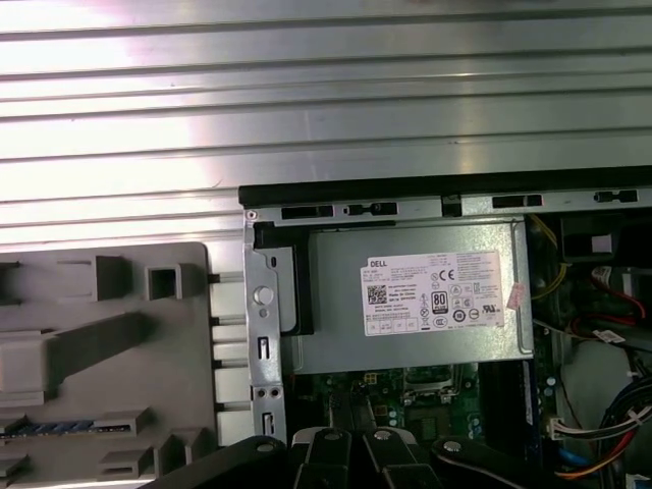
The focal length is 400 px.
**Question:** Tell me if pixel (x=559, y=108) is beyond 860 millimetres from the camera. Write 1 for yes and 0 for no.
**Answer:** 0

**Question:** please estimate depth for pixel (x=431, y=46)
**Answer:** 388 millimetres

**Question:** Distance from camera to pixel (x=567, y=367): does it exceed 260 millimetres? Write 1 for yes and 0 for no.
**Answer:** 1

**Question:** How far would I have to move to get from pixel (x=305, y=73) to pixel (x=105, y=370) in a straight line?
**Answer:** 333 millimetres

**Question:** what depth is pixel (x=105, y=370) at
**Answer:** 365 millimetres

**Question:** camera to pixel (x=326, y=54) distance pls
**Answer:** 386 millimetres

**Question:** Determine whether pixel (x=305, y=73) is positioned at a distance of less than 300 millimetres from the camera. Write 1 for yes and 0 for no.
**Answer:** 0

**Question:** Distance between pixel (x=567, y=367) and pixel (x=559, y=108) please
**Answer:** 248 millimetres

